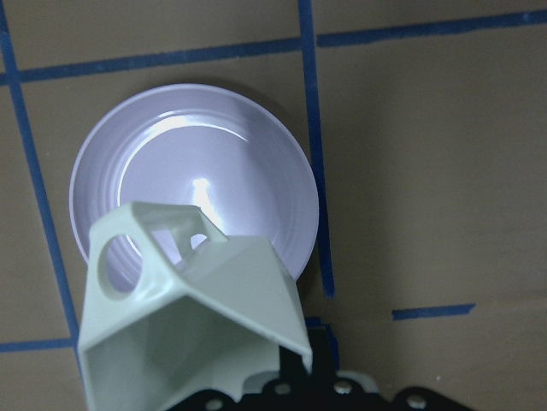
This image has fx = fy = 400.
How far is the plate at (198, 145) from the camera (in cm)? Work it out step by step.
True size: about 18.9 cm
Opposite edges: (75, 166), (316, 187)
Apparent size = sqrt((316 - 75)^2 + (187 - 166)^2) = 242 px
Distance from the camera = focal length * true size / apparent size = 400 * 18.9 / 242 = 31.2 cm
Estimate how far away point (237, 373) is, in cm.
18.6
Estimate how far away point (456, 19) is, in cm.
30.0
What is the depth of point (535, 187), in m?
0.329
